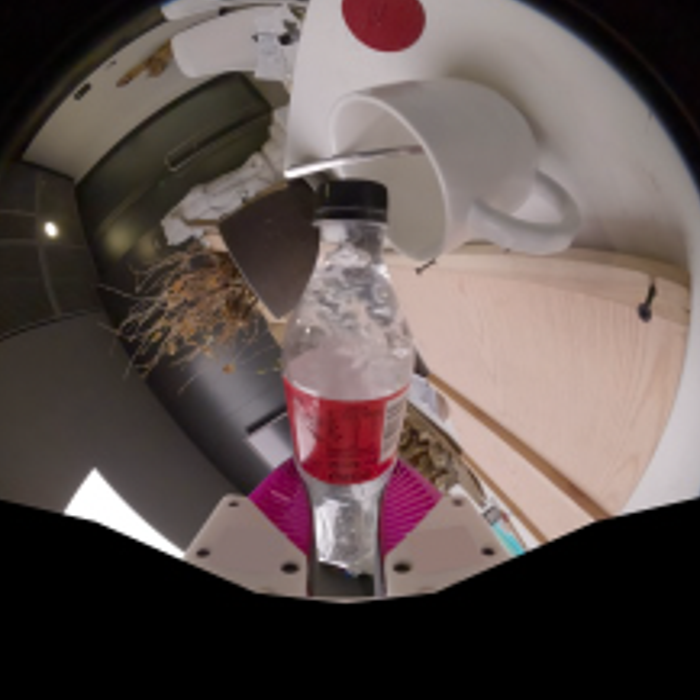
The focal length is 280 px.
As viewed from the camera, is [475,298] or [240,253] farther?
[240,253]

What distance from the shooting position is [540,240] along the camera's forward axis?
0.078 m

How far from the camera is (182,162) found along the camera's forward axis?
207.9 cm

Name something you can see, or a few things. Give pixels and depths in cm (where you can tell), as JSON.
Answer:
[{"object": "clear bottle", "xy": [350, 359]}, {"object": "wooden tabletop", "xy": [566, 359], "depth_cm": 16.8}]

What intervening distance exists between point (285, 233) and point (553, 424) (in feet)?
1.443

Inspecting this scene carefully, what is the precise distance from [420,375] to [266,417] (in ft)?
7.870

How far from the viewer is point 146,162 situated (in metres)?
1.933

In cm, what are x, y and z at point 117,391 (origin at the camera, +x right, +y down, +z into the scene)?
(-211.6, 39.1, 187.9)

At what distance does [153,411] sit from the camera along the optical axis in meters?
2.249

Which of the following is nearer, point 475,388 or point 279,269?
point 475,388

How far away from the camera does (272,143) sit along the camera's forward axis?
67.14 inches

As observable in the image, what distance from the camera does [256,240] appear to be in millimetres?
398

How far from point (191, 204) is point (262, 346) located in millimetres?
1425

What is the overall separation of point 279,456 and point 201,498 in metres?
0.952

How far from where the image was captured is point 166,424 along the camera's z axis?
7.669 feet

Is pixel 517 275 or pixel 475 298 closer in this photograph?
pixel 517 275

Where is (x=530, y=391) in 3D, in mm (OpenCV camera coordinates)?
(183, 43, 241)

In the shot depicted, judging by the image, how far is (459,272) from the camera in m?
0.254
